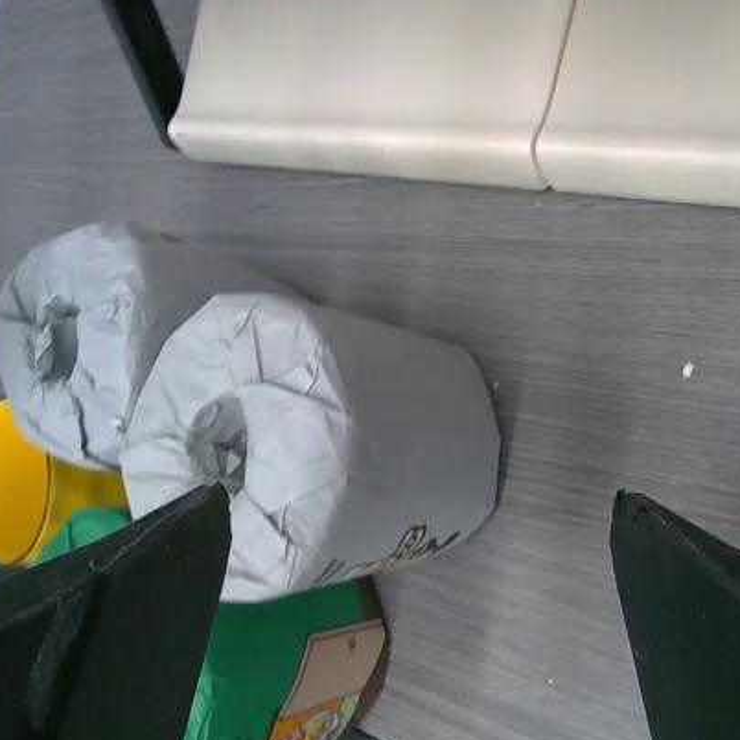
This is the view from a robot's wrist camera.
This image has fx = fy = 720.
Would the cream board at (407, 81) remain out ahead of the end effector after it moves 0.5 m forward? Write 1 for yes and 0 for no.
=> 0
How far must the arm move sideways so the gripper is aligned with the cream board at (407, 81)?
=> From here, 0.007 m to the left.
